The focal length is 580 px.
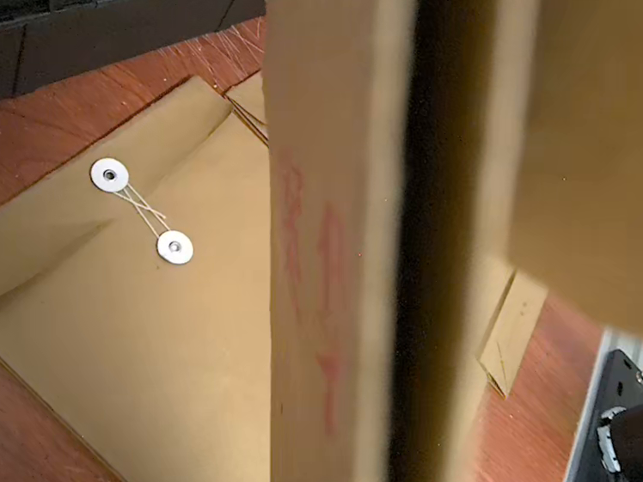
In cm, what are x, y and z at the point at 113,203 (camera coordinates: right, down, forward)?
(-13.6, -2.5, 38.5)

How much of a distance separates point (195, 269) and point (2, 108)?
158 mm

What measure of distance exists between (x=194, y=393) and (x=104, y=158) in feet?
0.52

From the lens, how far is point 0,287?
13.15 inches

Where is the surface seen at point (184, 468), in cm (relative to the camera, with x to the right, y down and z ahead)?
(-7.7, 11.9, 34.4)

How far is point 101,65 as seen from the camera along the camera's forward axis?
0.42 meters

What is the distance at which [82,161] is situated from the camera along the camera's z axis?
0.39 metres

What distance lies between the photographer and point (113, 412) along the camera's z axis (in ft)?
1.11

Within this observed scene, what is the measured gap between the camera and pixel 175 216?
403 mm

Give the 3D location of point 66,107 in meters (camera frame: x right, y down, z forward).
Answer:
(-0.175, -0.087, 0.399)

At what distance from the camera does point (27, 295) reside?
1.113 feet

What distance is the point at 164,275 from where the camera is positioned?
0.38 metres

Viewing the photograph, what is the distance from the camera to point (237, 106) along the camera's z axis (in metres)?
0.47

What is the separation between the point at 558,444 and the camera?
497 millimetres
